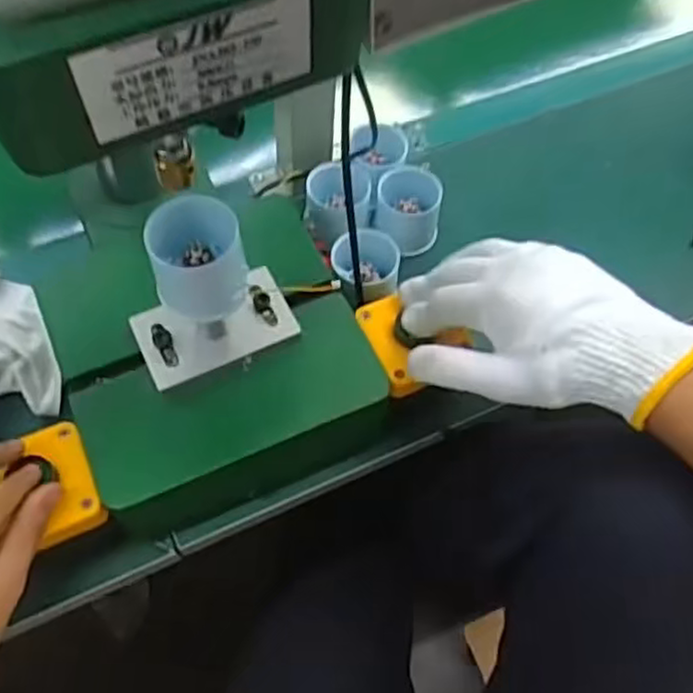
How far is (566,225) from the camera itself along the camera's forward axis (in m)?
0.72

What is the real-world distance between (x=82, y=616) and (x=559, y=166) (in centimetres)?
92.5

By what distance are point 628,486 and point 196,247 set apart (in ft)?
0.91

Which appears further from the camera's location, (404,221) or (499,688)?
(404,221)

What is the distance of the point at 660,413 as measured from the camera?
1.408 ft

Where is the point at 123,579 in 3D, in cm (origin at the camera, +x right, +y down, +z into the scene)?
(-14.5, 15.1, 47.0)

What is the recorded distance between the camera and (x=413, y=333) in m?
0.48

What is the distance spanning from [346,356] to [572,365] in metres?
0.14

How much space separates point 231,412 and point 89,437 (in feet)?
0.29

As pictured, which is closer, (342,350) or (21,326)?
(342,350)

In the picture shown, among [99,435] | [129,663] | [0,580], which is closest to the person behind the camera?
[0,580]

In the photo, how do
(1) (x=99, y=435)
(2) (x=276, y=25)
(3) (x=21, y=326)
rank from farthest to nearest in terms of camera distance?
1. (3) (x=21, y=326)
2. (1) (x=99, y=435)
3. (2) (x=276, y=25)

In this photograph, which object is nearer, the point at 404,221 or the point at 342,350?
the point at 342,350

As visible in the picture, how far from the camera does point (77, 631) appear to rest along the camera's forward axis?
3.581 ft

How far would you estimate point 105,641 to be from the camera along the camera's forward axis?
1.10 metres

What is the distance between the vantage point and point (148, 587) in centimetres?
114.9

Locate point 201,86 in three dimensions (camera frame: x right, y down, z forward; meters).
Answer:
(-0.047, -0.085, 0.236)

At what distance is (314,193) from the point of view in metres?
0.59

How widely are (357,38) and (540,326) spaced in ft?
0.71

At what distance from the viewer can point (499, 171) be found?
0.69 meters

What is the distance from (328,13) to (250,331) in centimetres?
26.9

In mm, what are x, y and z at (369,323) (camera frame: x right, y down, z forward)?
(16, -16, 505)

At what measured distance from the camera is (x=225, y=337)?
1.574 ft
